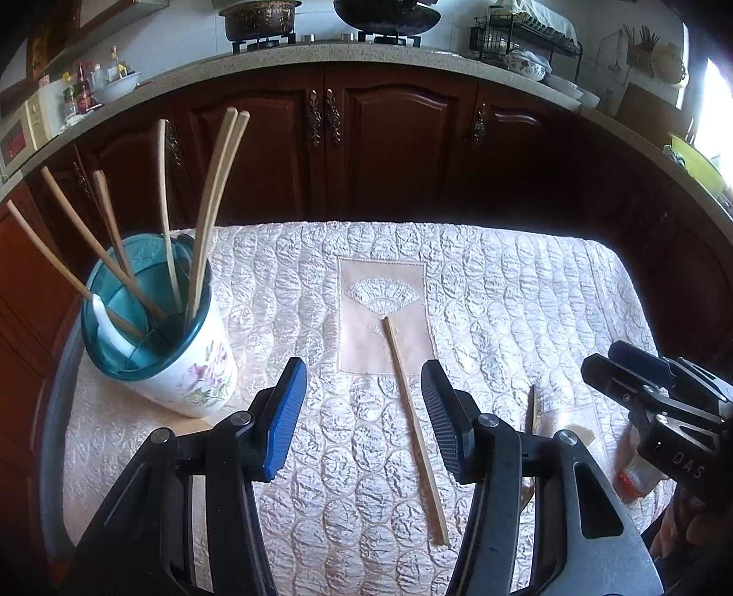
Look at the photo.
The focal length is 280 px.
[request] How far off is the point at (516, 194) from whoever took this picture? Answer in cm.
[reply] Approximately 82.2 cm
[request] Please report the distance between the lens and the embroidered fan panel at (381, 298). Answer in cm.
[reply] Approximately 32.3 cm
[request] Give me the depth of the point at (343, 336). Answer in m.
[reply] Approximately 0.296 m
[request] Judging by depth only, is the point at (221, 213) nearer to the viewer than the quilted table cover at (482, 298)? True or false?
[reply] False
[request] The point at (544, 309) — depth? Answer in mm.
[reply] Approximately 322 mm
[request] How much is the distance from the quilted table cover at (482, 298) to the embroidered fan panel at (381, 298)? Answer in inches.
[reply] Approximately 4.9 in
